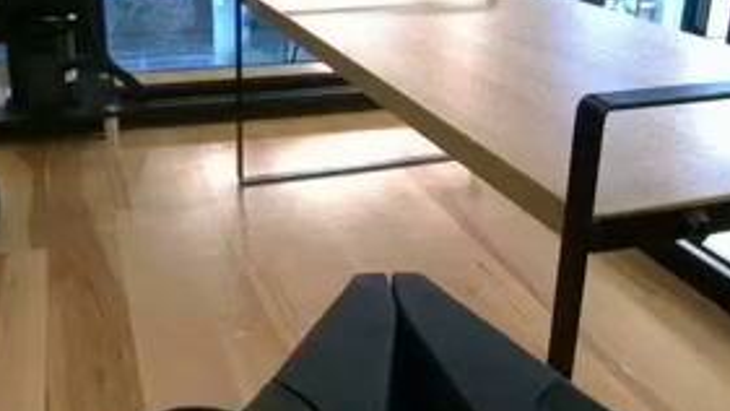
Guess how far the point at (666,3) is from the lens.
~368 centimeters
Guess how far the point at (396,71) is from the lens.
~37 centimeters
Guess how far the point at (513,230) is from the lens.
~56 centimeters
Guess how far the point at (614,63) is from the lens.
~40 centimeters
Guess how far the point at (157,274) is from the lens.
~50 centimeters
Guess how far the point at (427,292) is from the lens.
~10 centimeters
